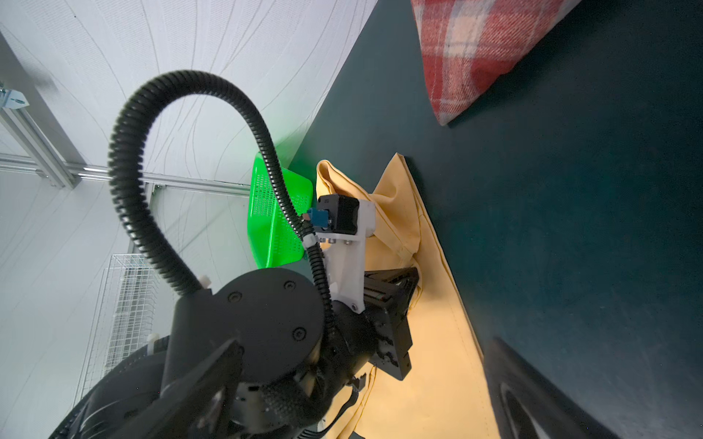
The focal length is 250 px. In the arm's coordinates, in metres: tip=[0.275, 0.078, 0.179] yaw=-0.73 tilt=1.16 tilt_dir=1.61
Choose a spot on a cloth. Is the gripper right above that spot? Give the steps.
Cloth: pixel (435, 404)
Spot straight below the gripper: (551, 317)
Error right in the image ≈ -0.121 m
Error up in the image ≈ -0.094 m
Image right, in the arm's axes = (cos(yaw), sin(yaw)) = (cos(-0.73), sin(-0.73)) = (0.745, -0.667)
Image up, in the arm's axes = (-sin(yaw), cos(yaw)) = (0.667, 0.745)
Move = error right · image right + error up · image up = -0.121 · (0.745, -0.667) + (-0.094) · (0.667, 0.745) = (-0.153, 0.011) m
Goal = tip + move = (0.275, 0.078) + (-0.153, 0.011) = (0.122, 0.089) m
Length of the move = √((-0.153)² + 0.011²) = 0.153 m
Lined up (within 0.02 m)? 0.153 ≥ 0.02, so no
